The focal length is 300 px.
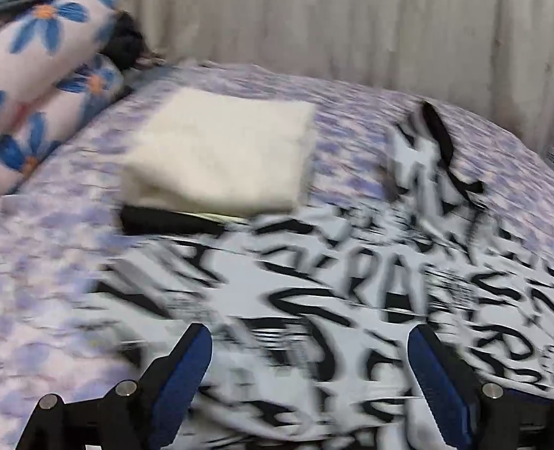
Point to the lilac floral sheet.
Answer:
(15, 319)

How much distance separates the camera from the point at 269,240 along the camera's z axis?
14.26 inches

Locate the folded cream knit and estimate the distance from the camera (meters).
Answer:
[220,153], 0.410 meters

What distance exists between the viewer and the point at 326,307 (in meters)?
0.29

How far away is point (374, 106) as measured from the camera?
0.89 m

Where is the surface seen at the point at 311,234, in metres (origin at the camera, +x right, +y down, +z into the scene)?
(0.043, 0.011, 0.372)

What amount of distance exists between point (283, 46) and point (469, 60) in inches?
33.58

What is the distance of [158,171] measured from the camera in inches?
14.57

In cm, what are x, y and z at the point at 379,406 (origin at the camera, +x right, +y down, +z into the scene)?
(8.4, 15.2, 20.8)

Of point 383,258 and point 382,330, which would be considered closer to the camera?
point 382,330

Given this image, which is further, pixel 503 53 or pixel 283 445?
pixel 503 53

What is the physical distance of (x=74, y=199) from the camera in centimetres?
43.0

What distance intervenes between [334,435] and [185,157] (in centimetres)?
37.3

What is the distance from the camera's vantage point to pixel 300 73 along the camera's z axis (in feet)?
4.11

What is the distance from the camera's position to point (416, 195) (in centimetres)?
41.4

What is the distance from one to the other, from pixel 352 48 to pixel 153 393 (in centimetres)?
139.8

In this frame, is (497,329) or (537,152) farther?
(537,152)

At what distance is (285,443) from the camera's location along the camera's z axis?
182 millimetres

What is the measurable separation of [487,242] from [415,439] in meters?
0.34
